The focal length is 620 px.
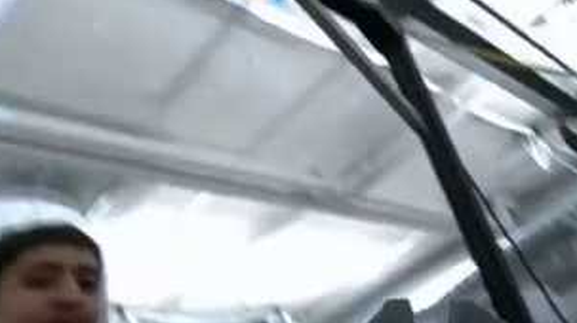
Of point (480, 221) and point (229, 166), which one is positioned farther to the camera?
point (229, 166)

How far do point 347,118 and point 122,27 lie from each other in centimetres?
136.0

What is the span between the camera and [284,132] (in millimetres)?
3460

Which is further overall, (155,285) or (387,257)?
(387,257)

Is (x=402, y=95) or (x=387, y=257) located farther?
(x=387, y=257)

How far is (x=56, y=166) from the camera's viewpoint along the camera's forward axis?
3.20 metres

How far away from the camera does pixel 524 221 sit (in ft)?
16.37

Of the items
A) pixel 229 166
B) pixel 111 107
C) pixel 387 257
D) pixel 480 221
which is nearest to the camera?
pixel 480 221

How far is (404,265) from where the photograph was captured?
5.25m

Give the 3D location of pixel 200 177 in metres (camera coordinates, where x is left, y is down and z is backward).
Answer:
(0.452, 0.093, -3.411)

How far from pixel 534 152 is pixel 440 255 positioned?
1.41 m

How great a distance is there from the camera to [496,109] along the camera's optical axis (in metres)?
3.79

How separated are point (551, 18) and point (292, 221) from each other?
6.911 ft

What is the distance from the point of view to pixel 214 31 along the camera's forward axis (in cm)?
281.3

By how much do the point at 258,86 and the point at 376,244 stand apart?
2.15m

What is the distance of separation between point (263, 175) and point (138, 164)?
0.78 m

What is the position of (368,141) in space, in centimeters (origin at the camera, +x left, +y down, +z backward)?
(-49.9, -11.9, -377.2)

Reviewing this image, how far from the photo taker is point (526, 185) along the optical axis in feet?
15.46

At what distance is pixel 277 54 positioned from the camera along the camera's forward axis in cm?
301.9

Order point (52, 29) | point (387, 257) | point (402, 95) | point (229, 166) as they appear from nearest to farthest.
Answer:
point (402, 95) → point (52, 29) → point (229, 166) → point (387, 257)

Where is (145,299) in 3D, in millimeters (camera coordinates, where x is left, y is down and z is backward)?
(968, 961, -4377)

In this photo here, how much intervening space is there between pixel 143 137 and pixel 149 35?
614mm

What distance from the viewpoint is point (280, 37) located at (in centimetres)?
294.6
